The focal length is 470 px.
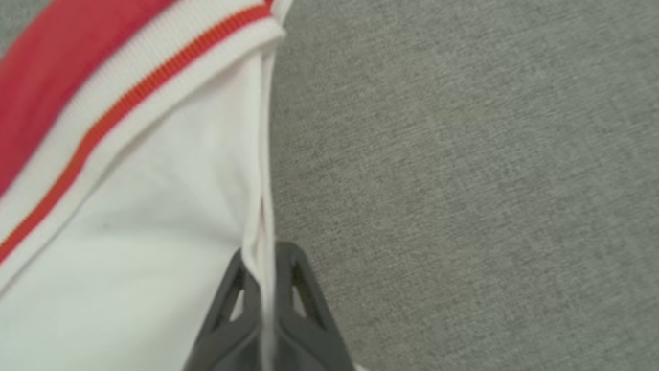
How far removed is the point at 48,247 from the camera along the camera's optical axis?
0.12 m

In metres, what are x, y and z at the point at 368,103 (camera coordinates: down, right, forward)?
(-0.027, 0.012, 0.163)

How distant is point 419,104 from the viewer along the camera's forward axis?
16.5 centimetres

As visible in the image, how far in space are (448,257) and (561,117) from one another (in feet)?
0.20

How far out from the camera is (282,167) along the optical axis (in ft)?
0.50

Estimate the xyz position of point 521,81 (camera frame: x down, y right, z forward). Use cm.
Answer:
(-3.4, 6.3, 17.2)

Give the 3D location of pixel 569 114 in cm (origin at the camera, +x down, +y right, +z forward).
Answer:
(-2.2, 7.7, 17.0)

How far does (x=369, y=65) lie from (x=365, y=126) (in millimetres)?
22

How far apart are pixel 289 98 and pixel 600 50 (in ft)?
0.35

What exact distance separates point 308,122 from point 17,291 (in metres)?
0.10

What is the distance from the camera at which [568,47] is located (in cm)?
17.8

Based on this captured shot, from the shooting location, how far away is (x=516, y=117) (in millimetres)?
167

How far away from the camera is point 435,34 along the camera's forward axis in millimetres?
175

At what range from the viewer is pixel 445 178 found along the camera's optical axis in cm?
15.7

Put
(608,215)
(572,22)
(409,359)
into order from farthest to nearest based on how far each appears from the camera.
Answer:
(572,22)
(608,215)
(409,359)

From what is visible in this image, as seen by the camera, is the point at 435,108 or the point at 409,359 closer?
the point at 409,359

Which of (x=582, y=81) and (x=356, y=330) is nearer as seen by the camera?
(x=356, y=330)

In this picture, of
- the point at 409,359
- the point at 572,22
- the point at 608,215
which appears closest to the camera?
the point at 409,359

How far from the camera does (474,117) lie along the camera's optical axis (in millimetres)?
165

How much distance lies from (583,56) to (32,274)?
0.19 m

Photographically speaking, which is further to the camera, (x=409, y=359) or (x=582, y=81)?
(x=582, y=81)

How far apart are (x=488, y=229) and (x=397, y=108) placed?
47 mm

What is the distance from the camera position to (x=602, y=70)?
0.18 meters
